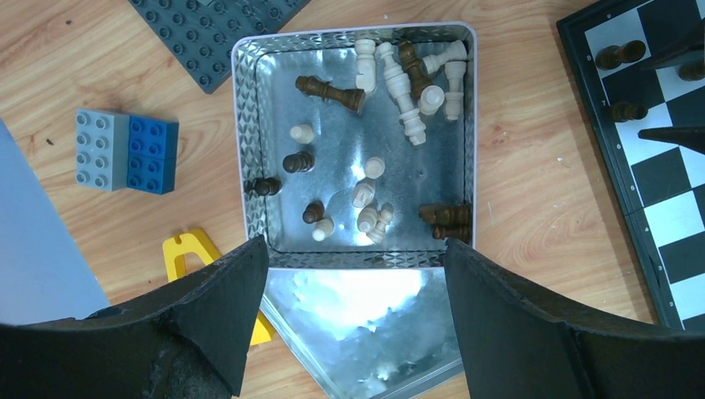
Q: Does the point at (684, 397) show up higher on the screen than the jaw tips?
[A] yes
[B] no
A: B
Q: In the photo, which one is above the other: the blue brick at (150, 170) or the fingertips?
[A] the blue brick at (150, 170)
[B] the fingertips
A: A
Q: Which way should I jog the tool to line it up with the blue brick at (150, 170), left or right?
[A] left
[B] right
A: A
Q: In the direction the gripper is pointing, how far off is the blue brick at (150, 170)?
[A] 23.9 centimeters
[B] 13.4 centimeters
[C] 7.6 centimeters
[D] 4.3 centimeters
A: B
